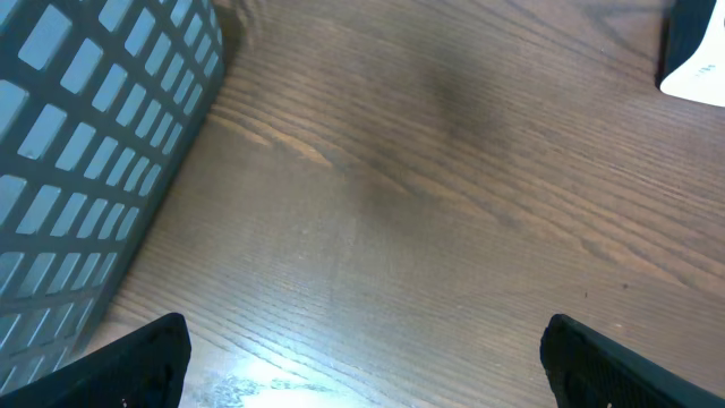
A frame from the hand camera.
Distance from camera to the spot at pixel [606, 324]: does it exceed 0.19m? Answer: Yes
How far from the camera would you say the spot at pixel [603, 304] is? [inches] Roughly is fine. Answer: 13in
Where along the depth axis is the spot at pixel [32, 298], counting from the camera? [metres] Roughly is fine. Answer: 0.21m
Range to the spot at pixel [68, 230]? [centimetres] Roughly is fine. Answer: 21cm
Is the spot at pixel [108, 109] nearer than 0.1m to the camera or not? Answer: No
